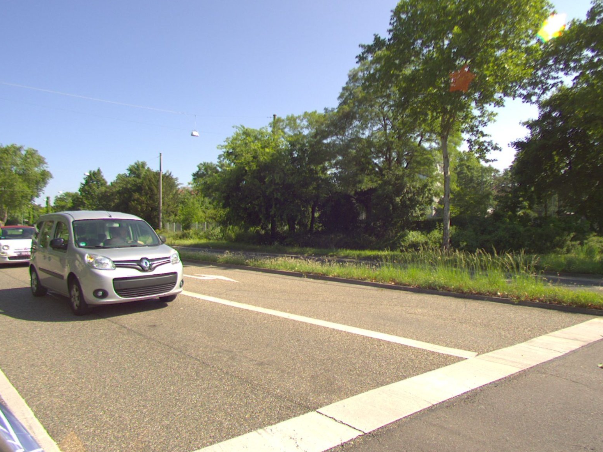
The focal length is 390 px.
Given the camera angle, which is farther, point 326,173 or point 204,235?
point 204,235

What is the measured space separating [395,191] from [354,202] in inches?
242

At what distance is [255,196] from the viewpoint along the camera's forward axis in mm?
26376

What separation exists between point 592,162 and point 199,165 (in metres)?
57.9

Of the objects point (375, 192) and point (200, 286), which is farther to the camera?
point (375, 192)

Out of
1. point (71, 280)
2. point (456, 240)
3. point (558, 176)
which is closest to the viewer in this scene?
point (71, 280)

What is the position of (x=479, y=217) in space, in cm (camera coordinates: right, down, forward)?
(1167, -54, 2517)

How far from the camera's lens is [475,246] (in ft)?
68.2

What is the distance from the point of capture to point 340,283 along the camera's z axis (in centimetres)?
986

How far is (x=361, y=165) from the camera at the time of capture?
2466 cm

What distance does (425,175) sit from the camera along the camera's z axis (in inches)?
1059

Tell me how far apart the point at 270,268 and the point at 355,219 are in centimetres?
1759

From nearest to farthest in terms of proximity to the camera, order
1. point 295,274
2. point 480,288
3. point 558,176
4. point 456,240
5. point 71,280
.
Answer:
point 71,280
point 480,288
point 295,274
point 456,240
point 558,176

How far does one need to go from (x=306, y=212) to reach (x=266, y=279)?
16.8 metres

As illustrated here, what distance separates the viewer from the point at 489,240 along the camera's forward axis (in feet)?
67.8

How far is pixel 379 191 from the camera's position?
22.4 metres

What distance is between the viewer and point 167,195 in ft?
182

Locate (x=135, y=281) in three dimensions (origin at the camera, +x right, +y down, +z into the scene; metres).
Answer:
(-2.96, 0.95, 7.00)

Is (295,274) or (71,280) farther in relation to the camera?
(295,274)

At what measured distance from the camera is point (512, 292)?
733 cm

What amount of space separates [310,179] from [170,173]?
3447cm

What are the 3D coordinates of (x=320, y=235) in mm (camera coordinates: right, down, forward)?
(1489, 753, 30626)

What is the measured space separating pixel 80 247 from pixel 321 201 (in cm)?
1845
